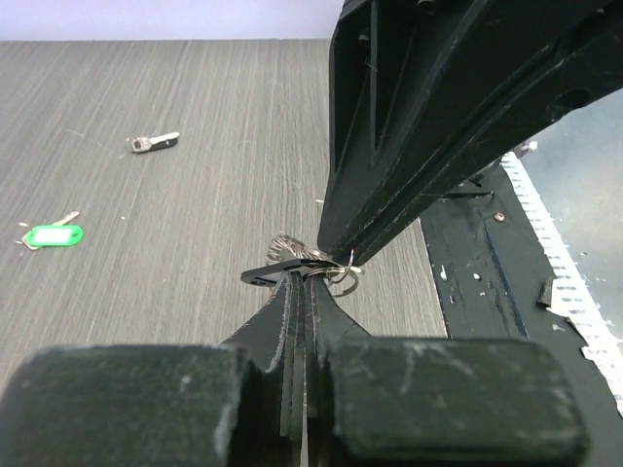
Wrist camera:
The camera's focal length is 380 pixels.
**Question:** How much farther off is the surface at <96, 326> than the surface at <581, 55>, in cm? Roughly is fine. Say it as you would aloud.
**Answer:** twenty-two centimetres

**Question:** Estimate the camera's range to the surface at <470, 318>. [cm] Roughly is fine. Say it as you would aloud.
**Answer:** thirty centimetres

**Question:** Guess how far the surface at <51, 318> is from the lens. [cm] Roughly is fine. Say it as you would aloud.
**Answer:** thirty centimetres

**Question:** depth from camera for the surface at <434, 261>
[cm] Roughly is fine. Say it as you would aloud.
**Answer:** thirty-four centimetres

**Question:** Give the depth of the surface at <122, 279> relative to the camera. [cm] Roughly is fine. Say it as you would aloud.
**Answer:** thirty-two centimetres

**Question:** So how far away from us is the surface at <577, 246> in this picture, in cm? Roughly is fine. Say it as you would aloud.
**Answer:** thirty-five centimetres

